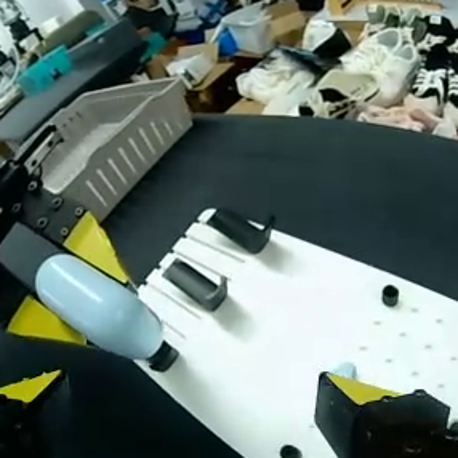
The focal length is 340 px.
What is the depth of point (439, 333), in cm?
17.1
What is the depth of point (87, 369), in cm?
29.6
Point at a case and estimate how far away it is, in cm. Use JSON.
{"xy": [101, 308], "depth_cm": 11.5}
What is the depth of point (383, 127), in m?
0.313
